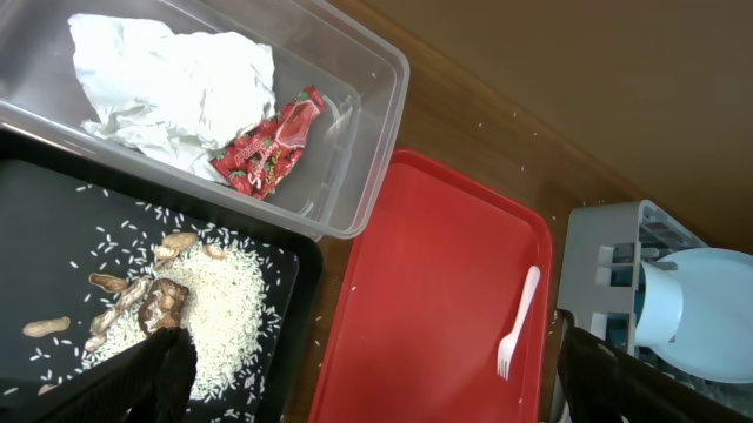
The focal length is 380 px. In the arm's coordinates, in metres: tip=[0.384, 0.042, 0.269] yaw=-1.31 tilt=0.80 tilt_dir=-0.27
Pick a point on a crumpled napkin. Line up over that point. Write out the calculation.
Crumpled napkin: at (177, 81)
Going straight down, the gripper lands at: (229, 307)
Offset right in the picture ≈ -0.062 m
Offset up in the picture ≈ 0.188 m
Picture right, in the arm's axes = (cos(yaw), sin(yaw)) = (cos(-1.31), sin(-1.31)) = (0.258, -0.966)
Picture up, in the arm's axes = (-sin(yaw), cos(yaw)) = (0.966, 0.258)
Move = offset right × picture right + offset up × picture up = -0.062 × (0.258, -0.966) + 0.188 × (0.966, 0.258) = (0.166, 0.108) m
Goal = tip + move = (0.384, 0.042) + (0.166, 0.108) = (0.550, 0.150) m
Length of the move = √(0.166² + 0.108²) = 0.198 m
Already lined up (within 0.02 m)? 0.198 ≥ 0.02, so no
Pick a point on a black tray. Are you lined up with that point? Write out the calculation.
Black tray: at (48, 201)
Going straight down, the gripper lands at: (229, 307)
Offset right in the picture ≈ -0.138 m
Offset up in the picture ≈ 0.080 m
Picture right, in the arm's axes = (cos(yaw), sin(yaw)) = (cos(-1.31), sin(-1.31)) = (0.258, -0.966)
Picture up, in the arm's axes = (-sin(yaw), cos(yaw)) = (0.966, 0.258)
Move = offset right × picture right + offset up × picture up = -0.138 × (0.258, -0.966) + 0.080 × (0.966, 0.258) = (0.042, 0.154) m
Goal = tip + move = (0.384, 0.042) + (0.042, 0.154) = (0.426, 0.196) m
Length of the move = √(0.042² + 0.154²) = 0.160 m
Lined up (within 0.02 m)? 0.160 ≥ 0.02, so no
